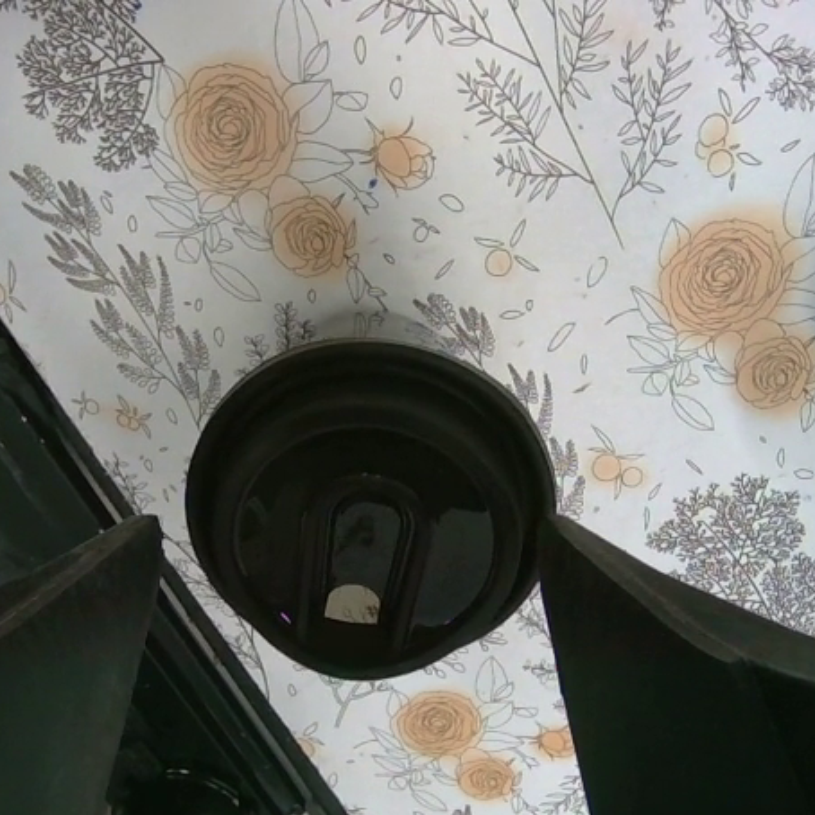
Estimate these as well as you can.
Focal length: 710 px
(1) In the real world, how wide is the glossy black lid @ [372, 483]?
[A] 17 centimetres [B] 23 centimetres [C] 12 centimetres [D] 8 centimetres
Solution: D
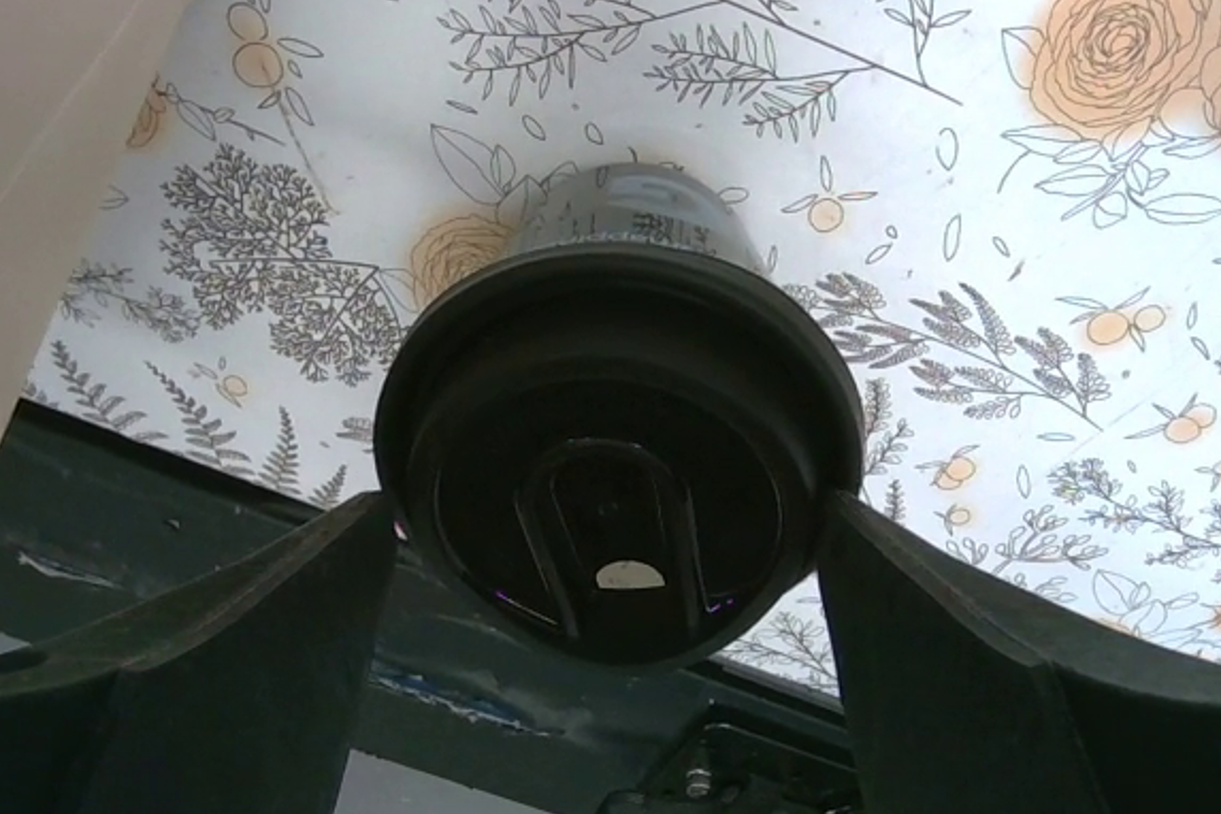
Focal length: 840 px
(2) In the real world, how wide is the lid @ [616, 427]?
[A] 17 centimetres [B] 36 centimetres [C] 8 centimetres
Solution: C
